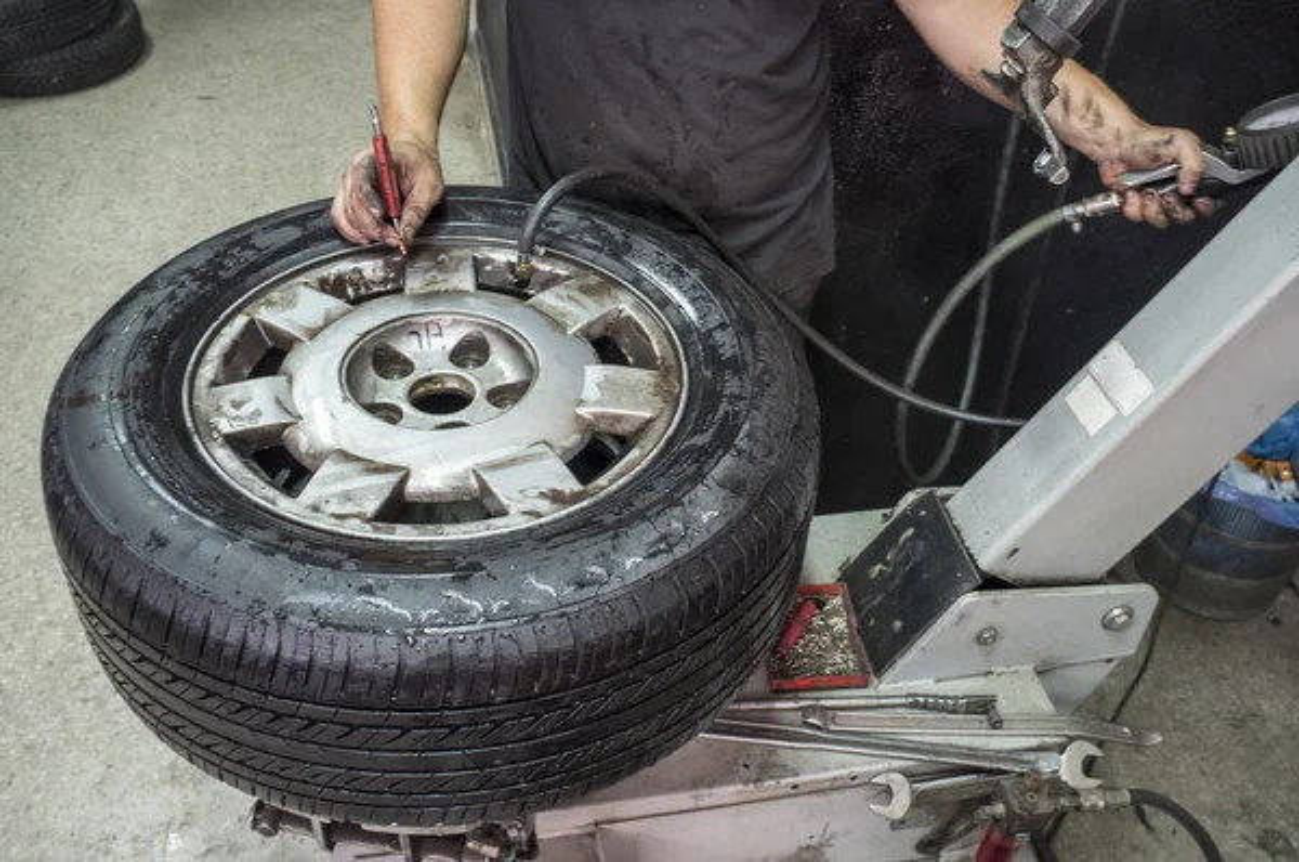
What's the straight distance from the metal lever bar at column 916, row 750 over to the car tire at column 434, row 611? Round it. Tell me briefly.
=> roughly 2 feet
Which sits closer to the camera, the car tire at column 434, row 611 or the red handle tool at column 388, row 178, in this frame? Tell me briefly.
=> The car tire is in front.
